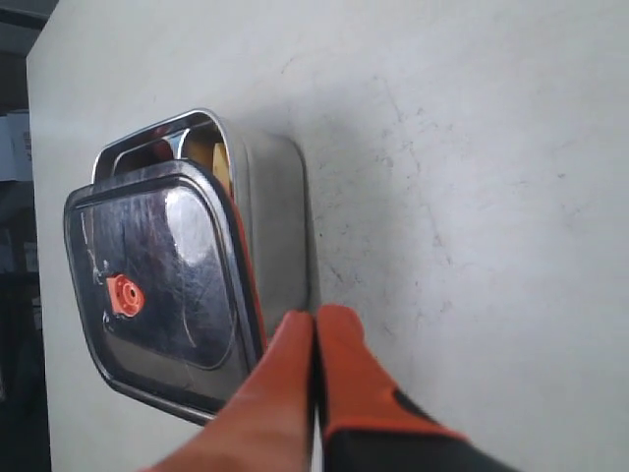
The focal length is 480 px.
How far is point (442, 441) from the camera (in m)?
0.065
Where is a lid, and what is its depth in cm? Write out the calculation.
Pixel: (164, 289)
Edges: (139, 170), (192, 420)
Span in pixels = √((192 − 139)² + (420 − 170)²) = 256 px
Real span ≈ 14.1 cm
Depth = focal length × real span ÷ span in pixels = 480 × 14.1 ÷ 256 = 26.4 cm
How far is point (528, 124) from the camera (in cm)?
19.9
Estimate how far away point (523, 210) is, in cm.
20.1
